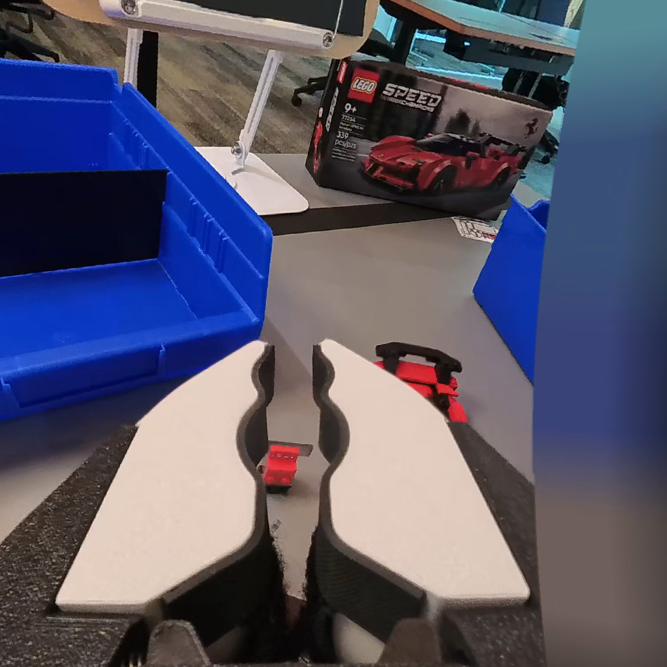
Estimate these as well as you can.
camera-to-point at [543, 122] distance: 62.8 cm
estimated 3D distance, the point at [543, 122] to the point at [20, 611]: 70.4 cm
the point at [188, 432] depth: 8.9 cm
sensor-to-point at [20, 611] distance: 5.6 cm
